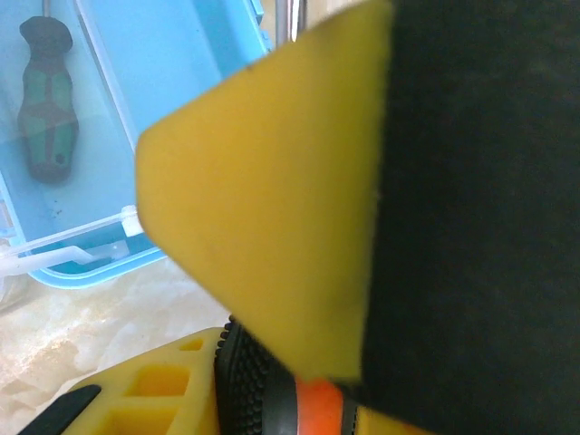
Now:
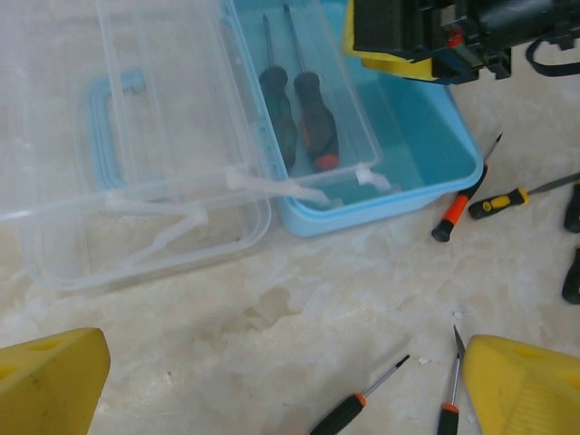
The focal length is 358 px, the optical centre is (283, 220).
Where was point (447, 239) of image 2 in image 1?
hidden
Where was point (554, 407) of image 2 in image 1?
on the gripper
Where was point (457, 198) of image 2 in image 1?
hidden
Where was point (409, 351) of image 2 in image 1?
hidden
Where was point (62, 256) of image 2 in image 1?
out of view
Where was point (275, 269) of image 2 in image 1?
[51, 318]
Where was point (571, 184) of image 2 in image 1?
hidden
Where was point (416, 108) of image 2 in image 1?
hidden
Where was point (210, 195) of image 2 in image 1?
out of view
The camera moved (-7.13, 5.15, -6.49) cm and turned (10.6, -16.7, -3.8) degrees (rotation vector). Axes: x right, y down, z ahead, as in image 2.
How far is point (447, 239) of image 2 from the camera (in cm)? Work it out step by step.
Same point in image 1: hidden, so can't triangulate
Estimated depth ≈ 30.9 cm
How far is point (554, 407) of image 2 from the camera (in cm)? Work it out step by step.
Same point in image 1: it moves with the camera, so can't triangulate
Estimated depth ≈ 6.5 cm
